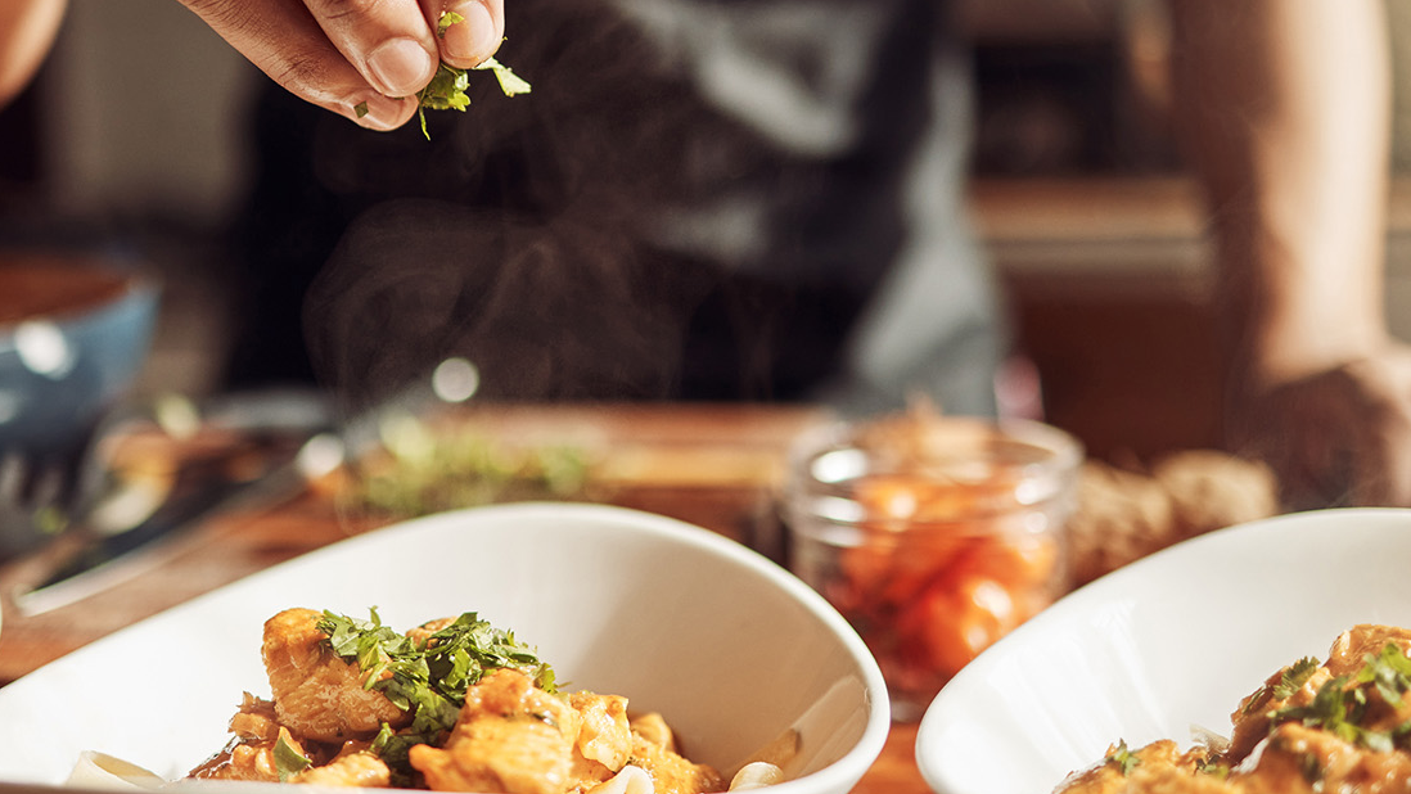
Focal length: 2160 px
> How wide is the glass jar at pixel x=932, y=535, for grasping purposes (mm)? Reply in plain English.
87mm, roughly.
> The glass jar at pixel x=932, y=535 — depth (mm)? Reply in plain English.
Estimated at 642mm.
